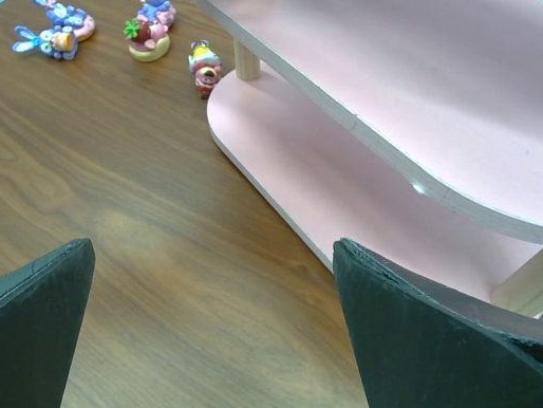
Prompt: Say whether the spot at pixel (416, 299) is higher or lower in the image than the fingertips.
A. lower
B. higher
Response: A

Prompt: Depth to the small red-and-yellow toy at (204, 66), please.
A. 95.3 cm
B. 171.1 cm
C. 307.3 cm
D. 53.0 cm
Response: D

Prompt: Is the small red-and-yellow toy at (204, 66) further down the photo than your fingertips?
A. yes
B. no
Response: B

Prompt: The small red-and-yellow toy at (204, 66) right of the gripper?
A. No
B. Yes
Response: A

